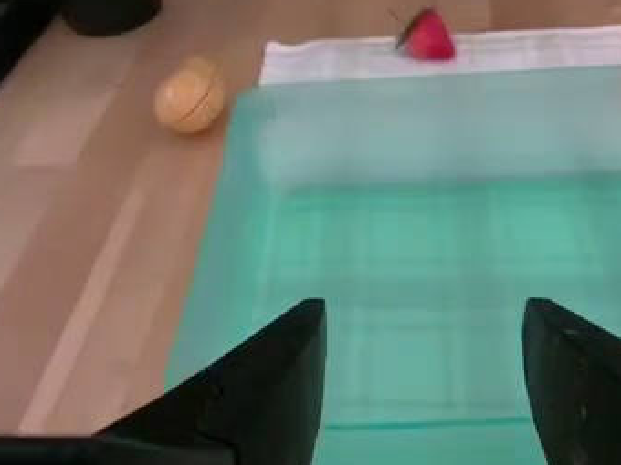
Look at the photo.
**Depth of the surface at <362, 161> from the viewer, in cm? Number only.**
33.7

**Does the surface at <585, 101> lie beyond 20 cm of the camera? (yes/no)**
yes

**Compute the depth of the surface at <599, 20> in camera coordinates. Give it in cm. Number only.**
43.7

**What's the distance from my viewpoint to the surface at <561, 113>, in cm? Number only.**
30.5

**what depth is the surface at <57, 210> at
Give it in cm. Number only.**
37.6

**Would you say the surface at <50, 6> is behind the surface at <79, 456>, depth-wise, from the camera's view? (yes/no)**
yes

